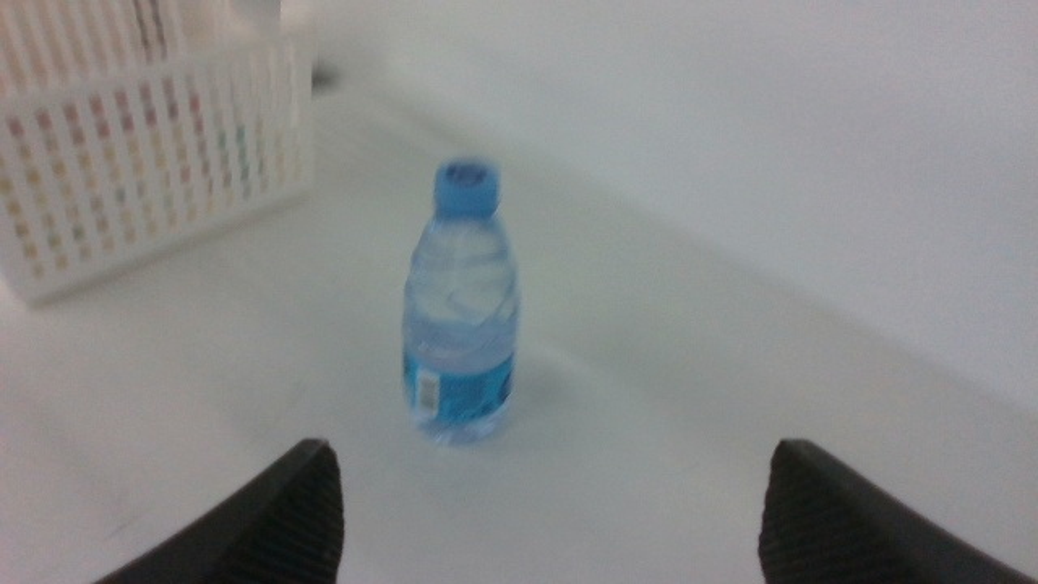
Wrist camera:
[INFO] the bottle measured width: 2.4 inches.
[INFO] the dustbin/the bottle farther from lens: The dustbin.
